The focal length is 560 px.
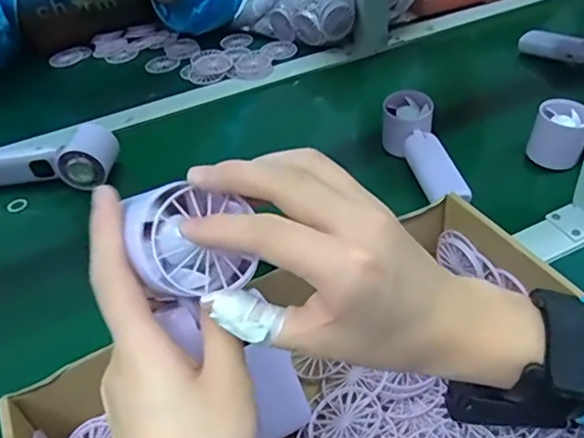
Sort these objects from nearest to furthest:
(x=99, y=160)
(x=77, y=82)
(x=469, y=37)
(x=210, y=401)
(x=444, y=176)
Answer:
(x=210, y=401), (x=444, y=176), (x=99, y=160), (x=77, y=82), (x=469, y=37)

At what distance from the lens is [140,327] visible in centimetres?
24.8

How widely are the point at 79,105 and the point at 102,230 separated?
68.3cm

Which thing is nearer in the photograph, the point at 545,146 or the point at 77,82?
the point at 545,146

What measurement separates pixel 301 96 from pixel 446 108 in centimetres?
74.3

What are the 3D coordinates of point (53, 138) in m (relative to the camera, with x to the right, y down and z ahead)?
(-0.274, -0.092, 0.663)

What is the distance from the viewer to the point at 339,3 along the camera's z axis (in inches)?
30.71

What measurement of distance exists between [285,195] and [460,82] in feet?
4.223

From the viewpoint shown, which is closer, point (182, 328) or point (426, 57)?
point (182, 328)

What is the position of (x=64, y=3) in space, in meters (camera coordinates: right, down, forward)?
(-0.350, -0.331, 0.886)

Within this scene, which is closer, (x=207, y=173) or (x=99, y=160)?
(x=207, y=173)

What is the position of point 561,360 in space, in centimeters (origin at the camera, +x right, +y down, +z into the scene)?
(12.0, 6.3, 24.3)

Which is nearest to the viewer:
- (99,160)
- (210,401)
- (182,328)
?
(210,401)

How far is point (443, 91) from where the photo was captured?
1.470 metres

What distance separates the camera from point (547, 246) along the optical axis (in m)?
0.504

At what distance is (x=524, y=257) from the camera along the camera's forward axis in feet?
1.271

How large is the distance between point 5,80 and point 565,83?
0.847m

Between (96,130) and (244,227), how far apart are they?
1.551ft

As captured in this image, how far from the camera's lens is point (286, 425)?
38.1 centimetres

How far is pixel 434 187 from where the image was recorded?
55.6 cm

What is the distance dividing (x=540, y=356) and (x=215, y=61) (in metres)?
0.693

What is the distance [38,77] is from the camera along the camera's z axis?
0.918 metres

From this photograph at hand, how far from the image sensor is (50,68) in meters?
0.920
